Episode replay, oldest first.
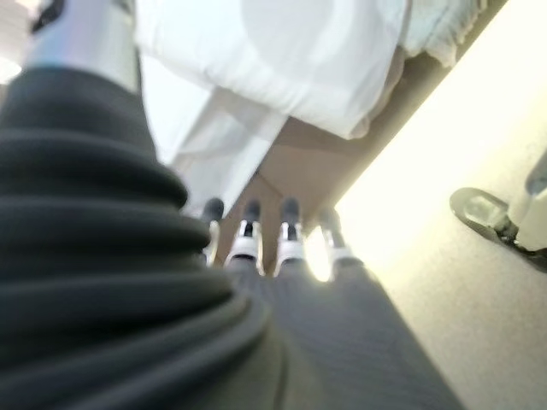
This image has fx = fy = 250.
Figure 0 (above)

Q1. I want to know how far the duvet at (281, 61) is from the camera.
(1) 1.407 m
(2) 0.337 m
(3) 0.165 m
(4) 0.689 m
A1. 2

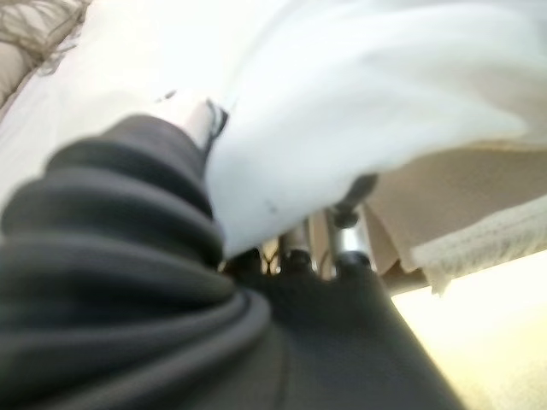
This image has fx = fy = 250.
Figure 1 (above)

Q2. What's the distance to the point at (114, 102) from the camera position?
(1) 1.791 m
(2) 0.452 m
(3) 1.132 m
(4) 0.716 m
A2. 2

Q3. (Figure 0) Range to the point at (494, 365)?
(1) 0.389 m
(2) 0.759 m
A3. 1

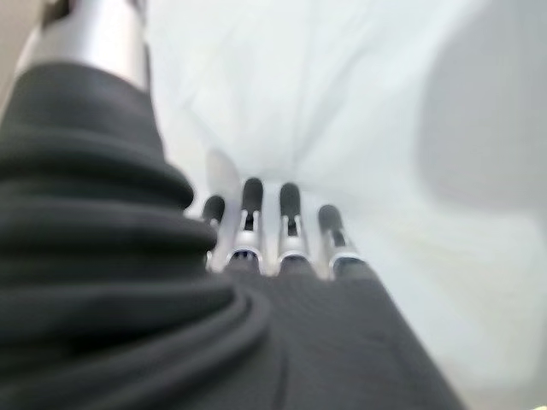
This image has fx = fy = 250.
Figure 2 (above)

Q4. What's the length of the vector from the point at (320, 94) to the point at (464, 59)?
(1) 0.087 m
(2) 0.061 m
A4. 2

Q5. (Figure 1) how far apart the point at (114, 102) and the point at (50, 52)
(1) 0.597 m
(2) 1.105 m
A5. 1

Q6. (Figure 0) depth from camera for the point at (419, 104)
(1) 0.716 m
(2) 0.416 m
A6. 2

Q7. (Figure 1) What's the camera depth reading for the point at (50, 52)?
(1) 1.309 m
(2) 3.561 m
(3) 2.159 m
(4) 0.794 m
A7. 4

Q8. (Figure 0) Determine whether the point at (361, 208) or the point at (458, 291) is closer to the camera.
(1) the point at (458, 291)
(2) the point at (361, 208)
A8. 1

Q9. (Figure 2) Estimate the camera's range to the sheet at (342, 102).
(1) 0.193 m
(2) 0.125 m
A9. 2

